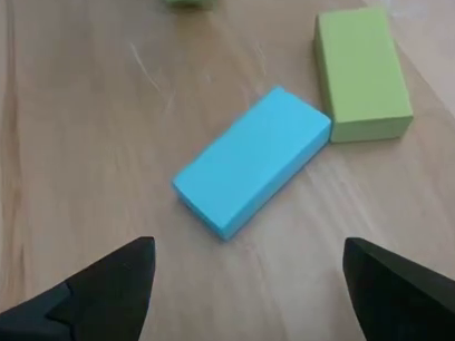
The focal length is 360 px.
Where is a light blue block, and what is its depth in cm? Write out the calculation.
Location: (241, 169)
Edge pixels: (196, 213), (307, 104)
Span in the image = √((307 − 196)² + (213 − 104)²) = 156 px
Physical span ≈ 6.1 cm
Distance = focal length × physical span / span in the image = 360 × 6.1 / 156 = 14.1 cm
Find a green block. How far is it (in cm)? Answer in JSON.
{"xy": [365, 93], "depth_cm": 14.2}
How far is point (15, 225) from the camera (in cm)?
16.0
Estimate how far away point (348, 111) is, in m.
0.139
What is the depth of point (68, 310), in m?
0.063
